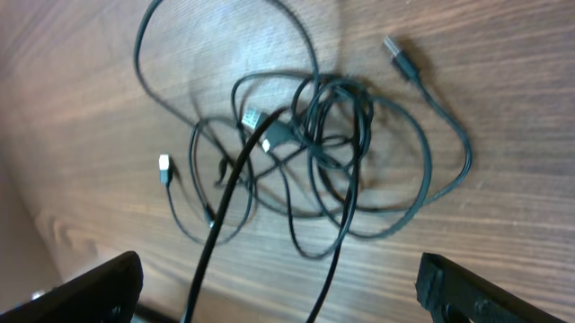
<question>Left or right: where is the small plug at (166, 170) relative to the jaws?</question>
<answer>Left</answer>
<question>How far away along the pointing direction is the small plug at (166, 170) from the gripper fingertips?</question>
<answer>23.1 cm</answer>
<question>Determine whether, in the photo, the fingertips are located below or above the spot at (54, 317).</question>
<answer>Above</answer>
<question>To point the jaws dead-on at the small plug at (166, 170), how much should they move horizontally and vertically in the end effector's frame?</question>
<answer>Left 13.9 cm; down 7.9 cm</answer>
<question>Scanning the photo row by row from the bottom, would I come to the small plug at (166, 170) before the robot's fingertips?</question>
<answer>No</answer>
